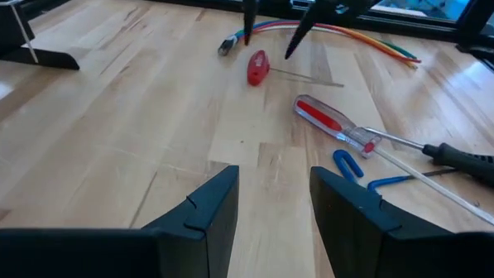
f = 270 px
Operator: To be placed on the blue T-handle key at pixel (356, 168), does the red screwdriver at pixel (333, 123) have to go down or up in the frame?
Robot: Down.
Operator: Should the gripper move right or left so that it ends up farther from the red screwdriver at pixel (333, 123)?
Robot: Left.
Operator: From the camera's view, is the blue T-handle key at pixel (356, 168) to the left of my hand? Yes or no?
Robot: No.
Operator: Is the gripper's fingertip position short of the blue T-handle key at pixel (356, 168) after moving 8 cm forward? Yes or no?
Robot: Yes.
Operator: Can you tell me whether moving the gripper 30 cm forward would leave its fingertips short of the red screwdriver at pixel (333, 123)? Yes or no?
Robot: No.
